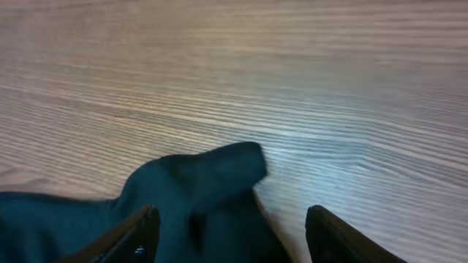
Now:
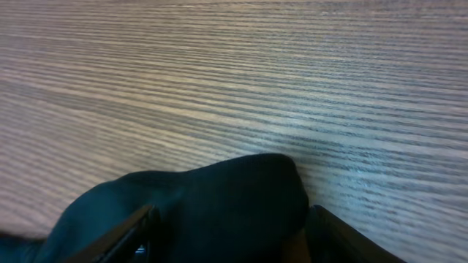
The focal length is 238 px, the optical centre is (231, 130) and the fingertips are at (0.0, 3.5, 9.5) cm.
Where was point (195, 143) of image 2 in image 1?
[203, 137]
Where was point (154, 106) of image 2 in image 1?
[176, 115]
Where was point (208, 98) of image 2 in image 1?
[210, 110]
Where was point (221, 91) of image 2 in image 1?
[217, 106]
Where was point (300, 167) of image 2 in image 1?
[263, 148]
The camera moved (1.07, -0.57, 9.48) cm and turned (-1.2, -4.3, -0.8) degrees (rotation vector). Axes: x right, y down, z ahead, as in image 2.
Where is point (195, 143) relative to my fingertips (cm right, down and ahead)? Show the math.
Match in image 1: (203, 137)
Lens distortion: small
With the camera's turn undone = (203, 137) rotated by (1.2, 4.3, 0.8) degrees = (221, 132)
Parallax in x = 221 − 195 = 26 px
Pixels from centre = 221 − 231 = -10 px
Depth = (focal length × move right − pixels from centre × move ahead) / parallax = (238 × 1.07 − (-10) × 9.48) / 26 = (254.66 − (-94.8)) / 26 = 349.46 / 26 = 13.4 cm
Right of the camera = (x − centre x) × depth / focal length = (195 − 231) × 13.4 / 238 = -2.0 cm
Down from the camera = (y − centre y) × depth / focal length = (143 − 130) × 13.4 / 238 = 0.7 cm
From the fingertips = (right, down, depth) − fingertips = (-2.0, 0.7, 13.4) − (0.0, 3.5, 9.5) = (-2.0, -2.8, 3.9) cm
If I closed now, would that point be between the fingertips? no
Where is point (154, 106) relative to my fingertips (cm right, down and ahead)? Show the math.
Match in image 1: (176, 115)
Lens distortion: small
With the camera's turn undone = (176, 115) rotated by (1.2, 4.3, 0.8) degrees = (195, 110)
Parallax in x = 195 − 154 = 41 px
Pixels from centre = 195 − 231 = -36 px
Depth = (focal length × move right − pixels from centre × move ahead) / parallax = (238 × 1.07 − (-36) × 9.48) / 41 = (254.66 − (-341.28)) / 41 = 595.94 / 41 = 14.5 cm
Right of the camera = (x − centre x) × depth / focal length = (154 − 231) × 14.5 / 238 = -4.7 cm
Down from the camera = (y − centre y) × depth / focal length = (106 − 130) × 14.5 / 238 = -1.5 cm
From the fingertips = (right, down, depth) − fingertips = (-4.7, -1.5, 14.5) − (0.0, 3.5, 9.5) = (-4.7, -5.0, 5.0) cm
If I closed now, would that point be between the fingertips? no
